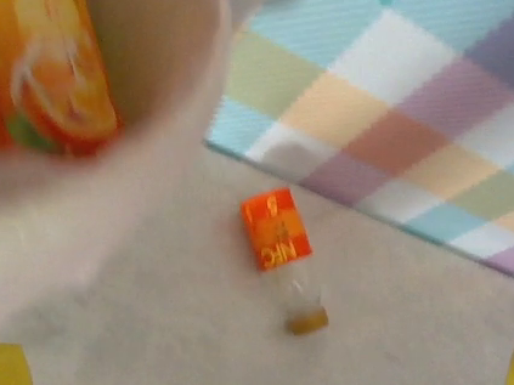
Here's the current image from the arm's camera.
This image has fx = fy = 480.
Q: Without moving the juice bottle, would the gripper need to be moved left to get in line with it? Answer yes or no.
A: Yes
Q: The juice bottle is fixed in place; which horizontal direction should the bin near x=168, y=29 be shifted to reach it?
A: left
